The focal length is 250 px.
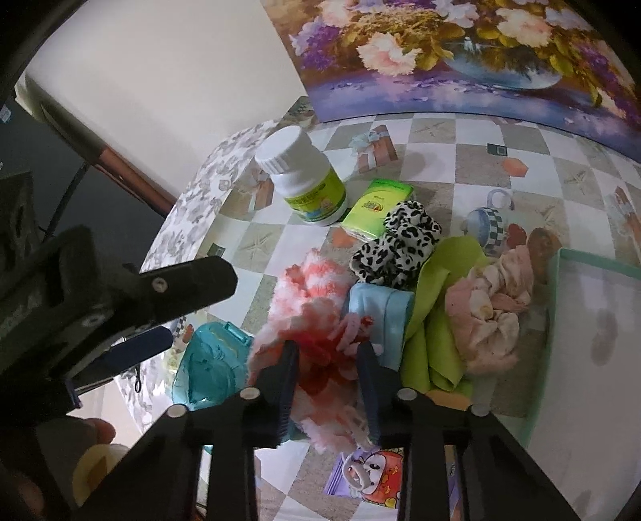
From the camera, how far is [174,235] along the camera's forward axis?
449 mm

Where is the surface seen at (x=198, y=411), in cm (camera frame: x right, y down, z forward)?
(-4.3, 4.4, 6.7)

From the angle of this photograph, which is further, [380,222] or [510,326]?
[380,222]

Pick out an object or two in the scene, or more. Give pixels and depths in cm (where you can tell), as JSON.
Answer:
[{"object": "leopard-print scrunchie", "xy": [396, 244], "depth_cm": 15.5}, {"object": "clear green-rimmed bin", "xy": [593, 332]}, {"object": "white pill bottle", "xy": [305, 176], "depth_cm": 19.9}, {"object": "pale pink crumpled cloth", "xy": [492, 313], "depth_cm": 12.9}, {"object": "lime green cloth", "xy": [436, 320], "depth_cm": 14.6}, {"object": "green tissue pack", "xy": [372, 208], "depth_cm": 21.3}]

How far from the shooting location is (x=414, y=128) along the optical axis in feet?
0.868

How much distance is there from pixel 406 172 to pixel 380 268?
0.481 feet

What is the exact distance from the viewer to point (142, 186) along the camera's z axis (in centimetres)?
103.5

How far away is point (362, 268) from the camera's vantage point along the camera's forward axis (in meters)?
0.170

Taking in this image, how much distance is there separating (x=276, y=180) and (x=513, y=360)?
0.231m

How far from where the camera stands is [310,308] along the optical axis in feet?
0.468

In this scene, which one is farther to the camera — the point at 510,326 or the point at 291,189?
the point at 291,189

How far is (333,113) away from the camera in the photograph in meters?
0.339

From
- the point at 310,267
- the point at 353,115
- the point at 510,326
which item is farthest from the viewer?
the point at 353,115

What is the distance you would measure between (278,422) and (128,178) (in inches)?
59.92

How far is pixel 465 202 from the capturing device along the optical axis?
19.7 centimetres

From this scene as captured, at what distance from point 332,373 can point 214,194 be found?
436 mm

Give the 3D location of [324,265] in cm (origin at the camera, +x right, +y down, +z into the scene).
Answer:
(0.0, -1.2, 17.6)

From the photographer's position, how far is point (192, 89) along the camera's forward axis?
0.437 meters
